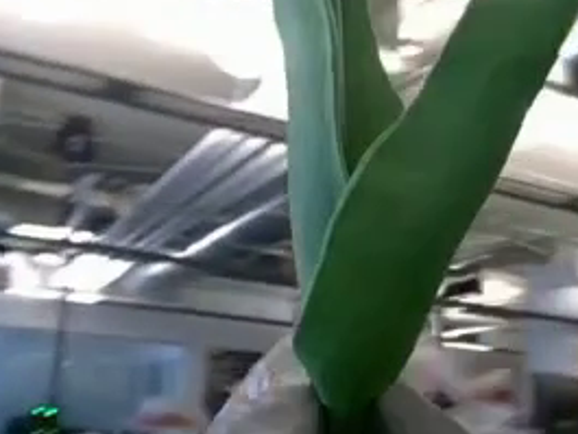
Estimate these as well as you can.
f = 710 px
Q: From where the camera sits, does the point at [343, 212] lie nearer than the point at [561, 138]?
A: yes
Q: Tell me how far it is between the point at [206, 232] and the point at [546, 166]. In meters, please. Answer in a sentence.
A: The vector from the point at [206, 232] to the point at [546, 166] has a length of 2.12 m.
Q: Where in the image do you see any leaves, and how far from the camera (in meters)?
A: [428, 208], 0.09 m
